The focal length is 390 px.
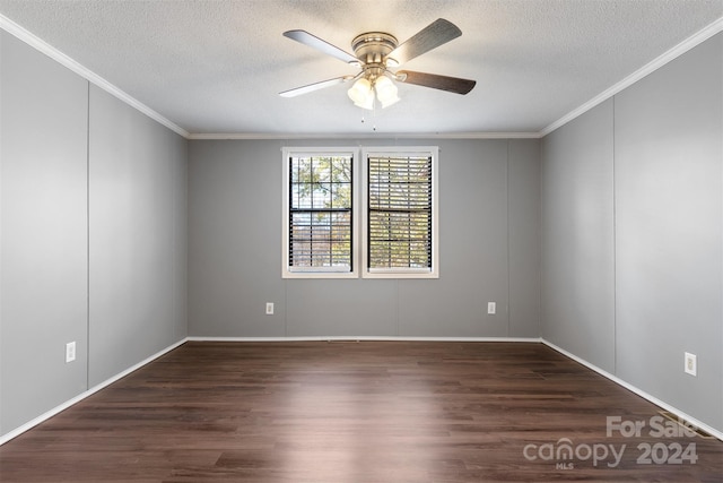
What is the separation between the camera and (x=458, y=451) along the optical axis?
2.10 m

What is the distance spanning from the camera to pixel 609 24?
7.43 feet

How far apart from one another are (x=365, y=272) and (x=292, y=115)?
1.87 metres

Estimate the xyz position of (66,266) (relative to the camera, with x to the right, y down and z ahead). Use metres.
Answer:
(-2.00, 0.17, 2.67)

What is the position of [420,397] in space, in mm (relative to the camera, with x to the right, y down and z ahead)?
(427, 1121, 2840)

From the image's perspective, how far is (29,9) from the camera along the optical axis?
83.5 inches

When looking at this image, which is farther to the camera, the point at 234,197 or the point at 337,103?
the point at 234,197

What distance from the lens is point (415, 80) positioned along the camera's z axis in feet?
7.95

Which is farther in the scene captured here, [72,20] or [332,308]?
[332,308]

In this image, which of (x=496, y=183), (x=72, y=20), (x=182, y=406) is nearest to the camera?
(x=72, y=20)

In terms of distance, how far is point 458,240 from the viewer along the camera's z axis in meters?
4.56

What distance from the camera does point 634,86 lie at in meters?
2.96

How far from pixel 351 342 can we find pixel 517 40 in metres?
3.29

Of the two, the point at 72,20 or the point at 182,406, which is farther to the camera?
the point at 182,406

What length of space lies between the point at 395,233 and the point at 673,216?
8.56ft

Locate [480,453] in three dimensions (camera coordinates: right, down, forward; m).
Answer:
(0.63, 1.12, 2.09)

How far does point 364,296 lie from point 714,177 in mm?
3201

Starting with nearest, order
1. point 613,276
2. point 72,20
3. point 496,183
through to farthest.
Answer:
point 72,20, point 613,276, point 496,183

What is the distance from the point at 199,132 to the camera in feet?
14.8

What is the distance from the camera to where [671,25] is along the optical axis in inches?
89.4

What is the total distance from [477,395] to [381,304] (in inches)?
71.7

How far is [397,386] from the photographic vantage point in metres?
3.07

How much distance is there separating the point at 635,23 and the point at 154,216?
4.09m
